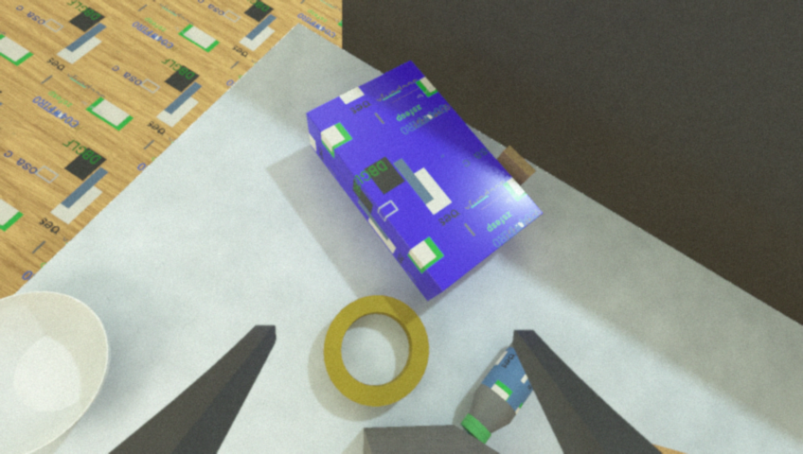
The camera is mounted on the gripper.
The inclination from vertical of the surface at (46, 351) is 90 degrees.
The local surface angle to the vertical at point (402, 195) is 90 degrees.
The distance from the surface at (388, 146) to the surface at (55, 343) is 16 in.
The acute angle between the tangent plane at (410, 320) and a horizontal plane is 0 degrees.
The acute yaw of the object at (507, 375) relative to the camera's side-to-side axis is 47 degrees.
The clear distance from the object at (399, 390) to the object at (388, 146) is 1 in.
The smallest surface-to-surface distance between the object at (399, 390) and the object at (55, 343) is 7 in.
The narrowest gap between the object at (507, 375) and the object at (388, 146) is 4 in.
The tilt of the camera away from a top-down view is 21 degrees.
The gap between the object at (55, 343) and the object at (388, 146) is 11 in.
